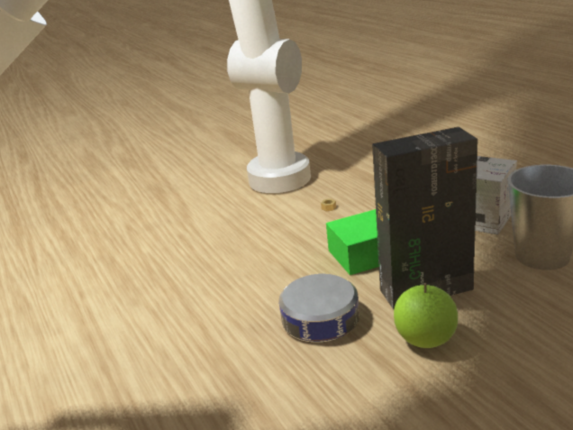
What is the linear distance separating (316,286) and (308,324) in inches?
2.23

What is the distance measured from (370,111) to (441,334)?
751mm

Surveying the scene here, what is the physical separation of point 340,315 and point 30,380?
0.33m

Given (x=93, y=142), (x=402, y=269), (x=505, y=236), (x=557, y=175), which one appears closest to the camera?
(x=402, y=269)

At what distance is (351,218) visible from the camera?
0.80m

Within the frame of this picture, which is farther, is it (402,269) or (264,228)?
(264,228)

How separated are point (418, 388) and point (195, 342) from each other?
24.2 cm

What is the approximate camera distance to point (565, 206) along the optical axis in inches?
26.68

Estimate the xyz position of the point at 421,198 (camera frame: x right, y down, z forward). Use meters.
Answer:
(0.136, -0.016, 0.641)

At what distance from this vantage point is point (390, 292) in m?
0.69

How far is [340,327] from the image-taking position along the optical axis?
25.64 inches

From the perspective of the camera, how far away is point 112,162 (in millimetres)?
1191

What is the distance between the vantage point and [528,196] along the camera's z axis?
0.69 metres

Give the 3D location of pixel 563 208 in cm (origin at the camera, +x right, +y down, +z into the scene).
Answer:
(29.6, -0.7, 67.9)

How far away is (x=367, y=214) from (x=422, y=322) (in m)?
0.23

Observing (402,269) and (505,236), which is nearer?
(402,269)

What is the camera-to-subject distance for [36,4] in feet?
1.49

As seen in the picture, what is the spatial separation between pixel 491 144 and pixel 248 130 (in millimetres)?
468

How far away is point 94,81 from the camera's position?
1765 mm

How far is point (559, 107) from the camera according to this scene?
118.1cm

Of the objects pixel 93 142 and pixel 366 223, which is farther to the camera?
pixel 93 142

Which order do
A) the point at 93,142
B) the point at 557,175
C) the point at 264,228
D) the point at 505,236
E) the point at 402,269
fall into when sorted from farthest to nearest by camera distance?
the point at 93,142 > the point at 264,228 > the point at 505,236 > the point at 557,175 > the point at 402,269

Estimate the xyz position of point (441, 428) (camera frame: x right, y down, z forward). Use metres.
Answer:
(0.132, 0.182, 0.541)
